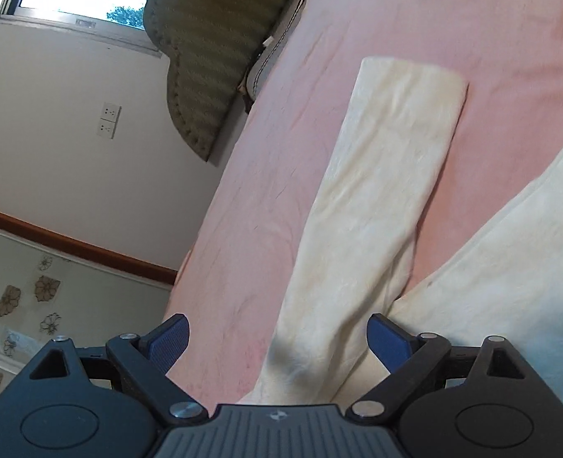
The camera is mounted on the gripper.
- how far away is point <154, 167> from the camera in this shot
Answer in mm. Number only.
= 1414
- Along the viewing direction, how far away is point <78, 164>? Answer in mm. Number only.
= 1322
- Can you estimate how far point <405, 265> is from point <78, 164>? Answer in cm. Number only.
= 164.4
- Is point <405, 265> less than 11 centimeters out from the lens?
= no
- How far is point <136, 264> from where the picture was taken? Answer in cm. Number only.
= 165.5
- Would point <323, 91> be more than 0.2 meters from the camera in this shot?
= yes
